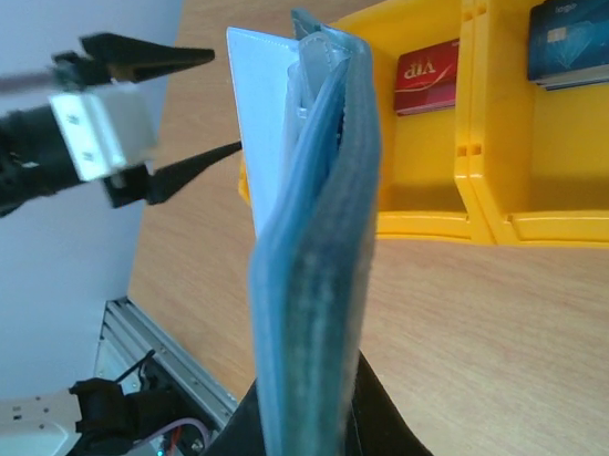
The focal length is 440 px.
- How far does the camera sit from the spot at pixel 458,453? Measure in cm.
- Somewhere near 33.3 cm.
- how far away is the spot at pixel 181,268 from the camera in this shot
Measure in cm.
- That's 66.6 cm.
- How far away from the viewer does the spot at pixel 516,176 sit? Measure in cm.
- Approximately 28.5 cm.
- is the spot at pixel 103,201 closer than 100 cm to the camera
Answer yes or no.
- yes
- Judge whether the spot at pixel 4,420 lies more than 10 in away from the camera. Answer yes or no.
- yes
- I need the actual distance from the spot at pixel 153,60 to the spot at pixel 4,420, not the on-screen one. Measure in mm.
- Roughly 428 mm in a straight line.
